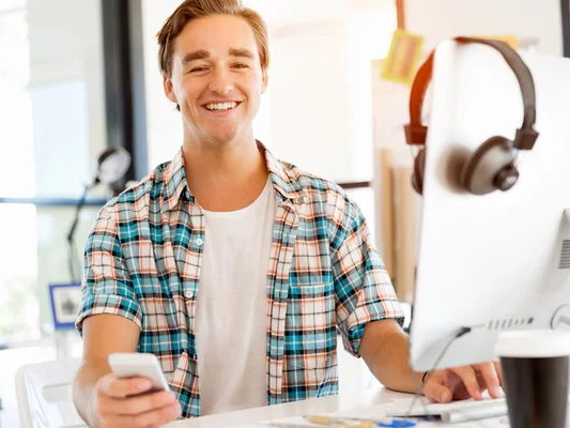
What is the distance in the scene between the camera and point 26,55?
326 cm

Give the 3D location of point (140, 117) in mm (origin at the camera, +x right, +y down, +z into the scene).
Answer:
(-690, -463, 3740)

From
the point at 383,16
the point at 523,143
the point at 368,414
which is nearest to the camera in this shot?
the point at 523,143

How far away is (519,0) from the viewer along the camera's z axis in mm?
2761

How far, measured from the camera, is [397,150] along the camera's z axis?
9.80 feet

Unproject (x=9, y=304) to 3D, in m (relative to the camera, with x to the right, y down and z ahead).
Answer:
(-1.09, 0.36, 3.09)

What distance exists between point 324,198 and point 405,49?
1.62 m

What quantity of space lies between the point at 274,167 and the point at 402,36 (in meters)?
1.60

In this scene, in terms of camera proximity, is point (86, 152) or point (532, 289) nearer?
point (532, 289)

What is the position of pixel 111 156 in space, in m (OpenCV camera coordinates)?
(-0.70, -0.23, 3.15)

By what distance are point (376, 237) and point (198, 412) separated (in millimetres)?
1710

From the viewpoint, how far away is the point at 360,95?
3.55 m

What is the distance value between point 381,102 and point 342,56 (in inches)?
24.1

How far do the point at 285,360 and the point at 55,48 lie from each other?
2.38 meters

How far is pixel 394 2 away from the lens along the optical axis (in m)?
3.24

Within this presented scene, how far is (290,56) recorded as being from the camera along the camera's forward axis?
372 cm

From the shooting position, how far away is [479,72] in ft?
2.59

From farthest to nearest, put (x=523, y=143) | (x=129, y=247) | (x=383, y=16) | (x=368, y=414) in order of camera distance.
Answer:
1. (x=383, y=16)
2. (x=129, y=247)
3. (x=368, y=414)
4. (x=523, y=143)

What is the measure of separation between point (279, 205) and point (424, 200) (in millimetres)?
773

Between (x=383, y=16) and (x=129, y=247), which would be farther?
(x=383, y=16)

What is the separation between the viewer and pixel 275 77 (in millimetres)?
3759

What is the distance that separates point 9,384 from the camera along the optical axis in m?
3.01

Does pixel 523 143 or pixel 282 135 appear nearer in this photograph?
pixel 523 143
